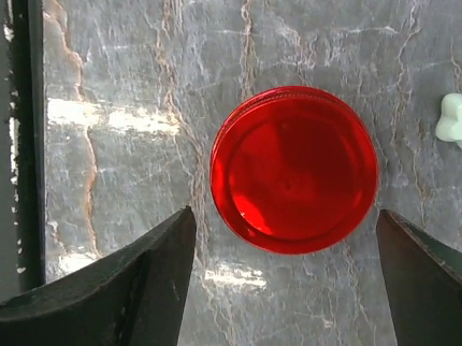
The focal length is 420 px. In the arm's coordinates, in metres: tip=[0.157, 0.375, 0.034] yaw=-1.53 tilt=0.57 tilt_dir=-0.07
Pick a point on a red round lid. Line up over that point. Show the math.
Red round lid: pixel (292, 155)
Spot straight below the gripper: (285, 216)
Error right in the image ≈ 0.003 m
Error up in the image ≈ 0.024 m
Image right, in the arm's axes = (cos(yaw), sin(yaw)) = (cos(-1.53), sin(-1.53)) = (0.041, -0.999)
Image up, in the arm's axes = (-sin(yaw), cos(yaw)) = (0.999, 0.041)
Move = error right * image right + error up * image up = 0.003 * (0.041, -0.999) + 0.024 * (0.999, 0.041) = (0.024, -0.002) m
Target = tip + move = (0.157, 0.375) + (0.024, -0.002) = (0.181, 0.373) m
Distance to move = sqrt(0.024^2 + (-0.002)^2) = 0.024 m
Lined up before the move (within 0.02 m)? 0.024 >= 0.02, so no
